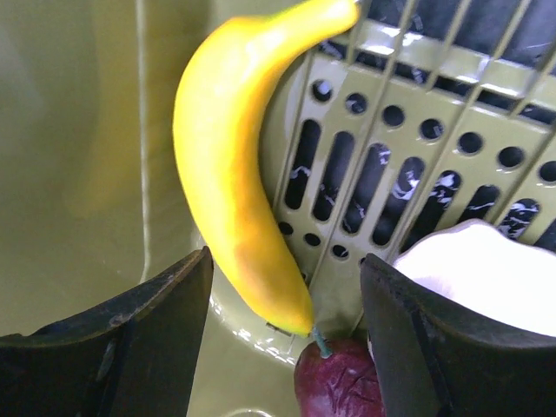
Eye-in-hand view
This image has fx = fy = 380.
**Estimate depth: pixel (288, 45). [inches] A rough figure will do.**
~5 in

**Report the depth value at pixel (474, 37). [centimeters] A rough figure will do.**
~12 cm

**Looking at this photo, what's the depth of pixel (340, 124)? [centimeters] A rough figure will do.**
~16 cm

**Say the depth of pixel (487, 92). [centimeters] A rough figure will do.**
~13 cm

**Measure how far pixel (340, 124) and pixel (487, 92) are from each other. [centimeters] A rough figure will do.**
~6 cm

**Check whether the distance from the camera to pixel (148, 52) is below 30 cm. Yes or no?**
yes

